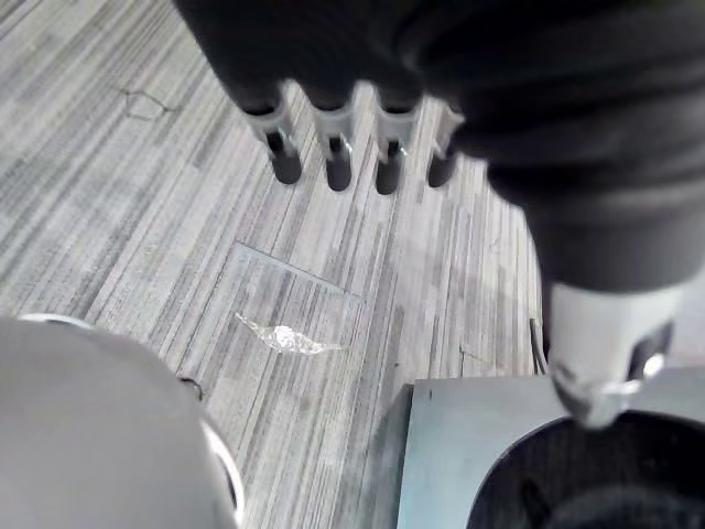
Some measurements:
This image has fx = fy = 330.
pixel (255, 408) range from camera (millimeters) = 545
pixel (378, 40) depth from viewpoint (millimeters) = 94
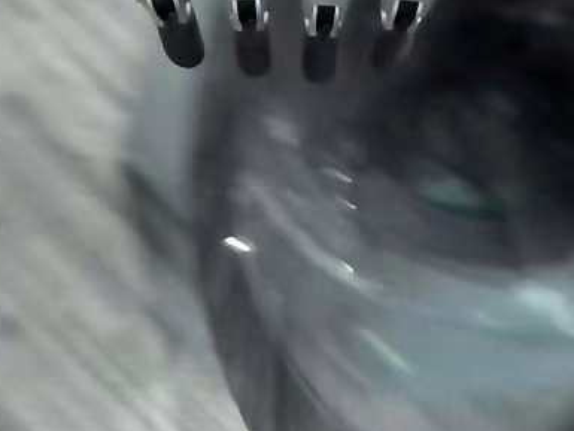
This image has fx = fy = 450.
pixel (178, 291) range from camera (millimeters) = 627
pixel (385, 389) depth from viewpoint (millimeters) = 306
